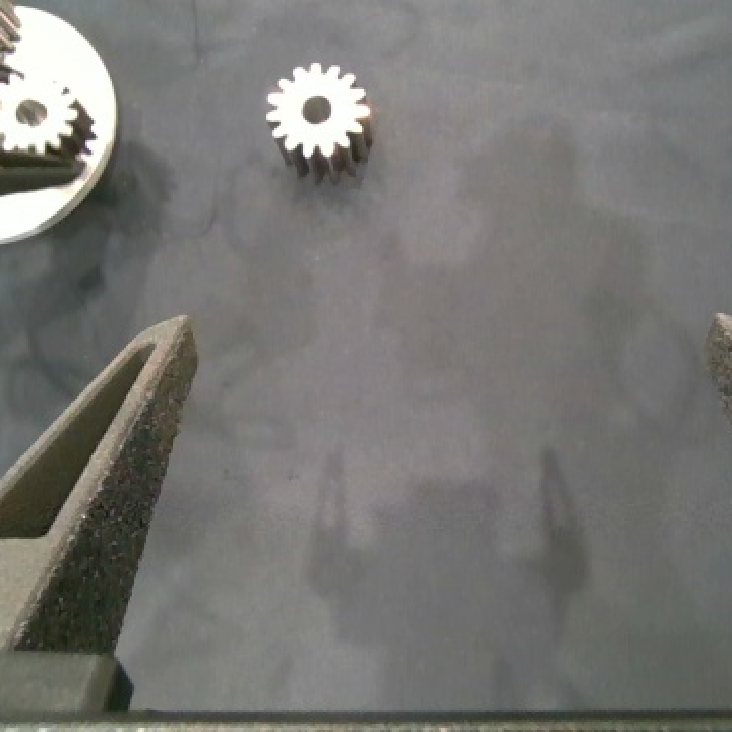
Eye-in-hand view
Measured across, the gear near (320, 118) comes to 5 cm.
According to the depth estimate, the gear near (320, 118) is 34 cm from the camera.
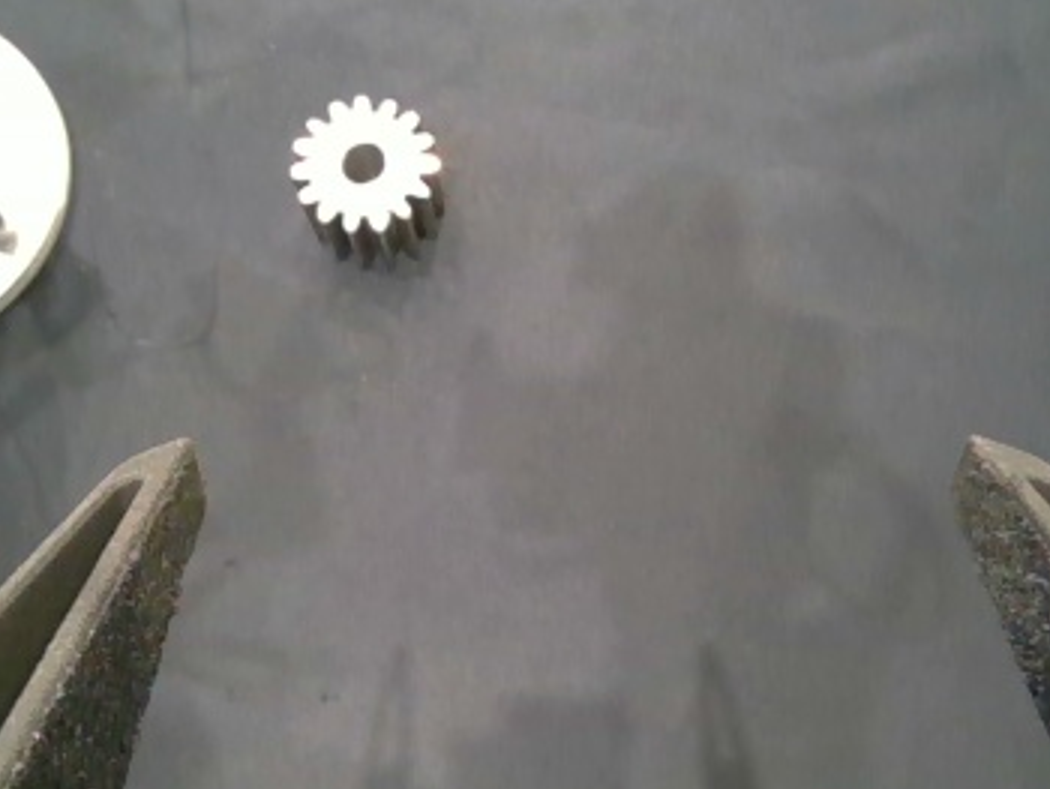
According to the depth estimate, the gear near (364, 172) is 34 cm from the camera.
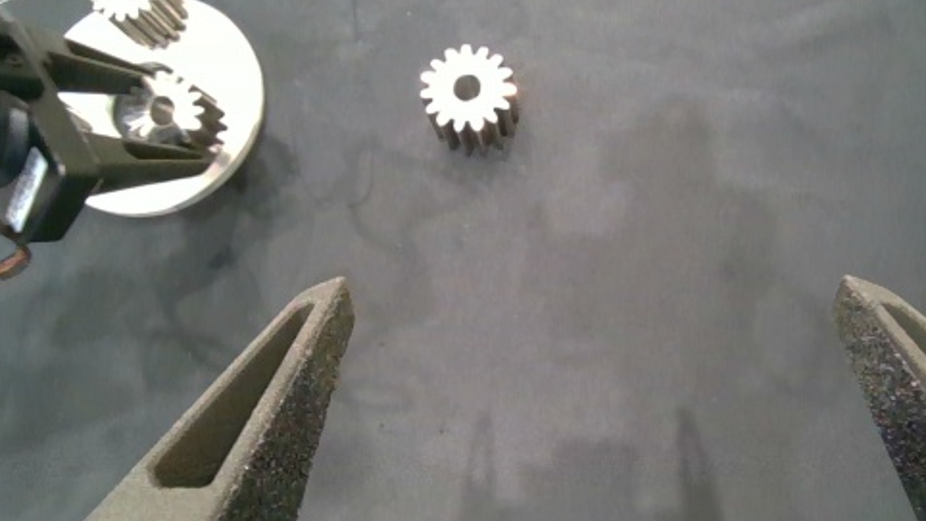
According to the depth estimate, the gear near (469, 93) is 34 cm from the camera.
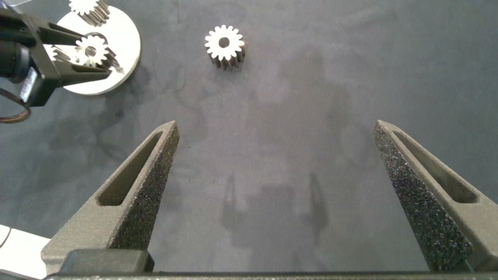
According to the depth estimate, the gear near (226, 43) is 33 cm from the camera.
